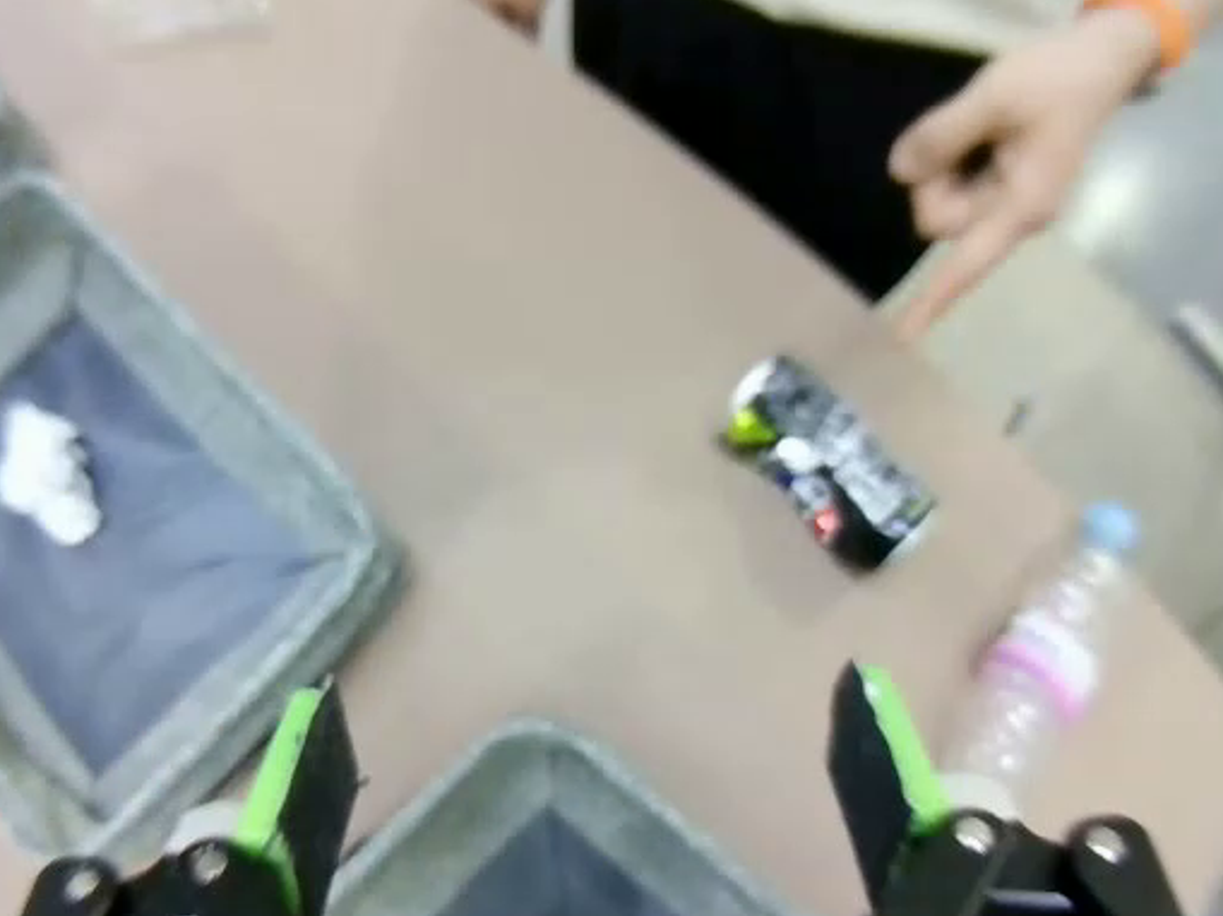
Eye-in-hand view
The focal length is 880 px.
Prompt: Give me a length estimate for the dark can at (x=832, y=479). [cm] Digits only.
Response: 10.8

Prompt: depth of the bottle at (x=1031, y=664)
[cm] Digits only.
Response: 36.5

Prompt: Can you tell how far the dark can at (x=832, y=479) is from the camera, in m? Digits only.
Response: 0.398

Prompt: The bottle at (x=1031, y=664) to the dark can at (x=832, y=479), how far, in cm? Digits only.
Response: 13.4

